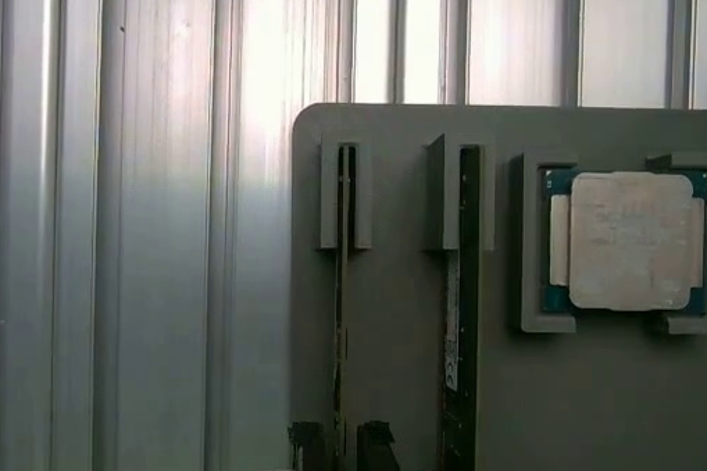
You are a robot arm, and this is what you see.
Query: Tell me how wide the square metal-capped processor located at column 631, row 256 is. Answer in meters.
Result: 0.039 m.
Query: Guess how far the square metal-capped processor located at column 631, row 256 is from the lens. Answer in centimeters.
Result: 17.0 cm.
